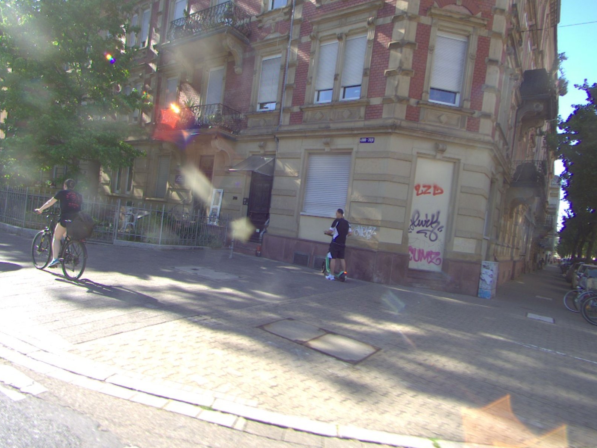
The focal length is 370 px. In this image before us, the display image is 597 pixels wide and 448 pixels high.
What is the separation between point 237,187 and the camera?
554 inches

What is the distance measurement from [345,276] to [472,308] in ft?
9.92

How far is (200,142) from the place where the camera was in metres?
15.3

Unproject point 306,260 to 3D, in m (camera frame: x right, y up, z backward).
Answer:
(0.24, -1.12, -11.75)

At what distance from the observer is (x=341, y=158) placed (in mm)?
11706

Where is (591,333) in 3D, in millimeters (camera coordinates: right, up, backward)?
(6048, -2177, -7787)

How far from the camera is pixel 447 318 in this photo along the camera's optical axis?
7269mm

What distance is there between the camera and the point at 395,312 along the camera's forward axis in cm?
703

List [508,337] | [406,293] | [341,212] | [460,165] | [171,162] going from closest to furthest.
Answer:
[508,337]
[406,293]
[341,212]
[460,165]
[171,162]

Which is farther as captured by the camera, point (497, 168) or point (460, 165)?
point (497, 168)

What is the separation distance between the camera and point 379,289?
9238mm

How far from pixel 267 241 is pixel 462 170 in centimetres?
644

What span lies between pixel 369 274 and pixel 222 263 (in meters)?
4.17

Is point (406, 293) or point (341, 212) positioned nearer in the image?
point (406, 293)

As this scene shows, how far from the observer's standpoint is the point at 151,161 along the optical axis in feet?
57.1

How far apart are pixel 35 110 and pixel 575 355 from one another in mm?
16576

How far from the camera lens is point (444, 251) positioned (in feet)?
36.4

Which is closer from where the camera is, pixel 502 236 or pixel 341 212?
pixel 341 212

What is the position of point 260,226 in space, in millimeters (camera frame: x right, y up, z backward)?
(-1409, -101, -13557)

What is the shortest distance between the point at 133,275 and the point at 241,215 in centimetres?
677

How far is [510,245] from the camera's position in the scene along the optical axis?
1947cm

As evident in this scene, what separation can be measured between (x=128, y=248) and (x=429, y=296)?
864 centimetres

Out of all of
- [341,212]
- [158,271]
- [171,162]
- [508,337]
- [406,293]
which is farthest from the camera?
[171,162]
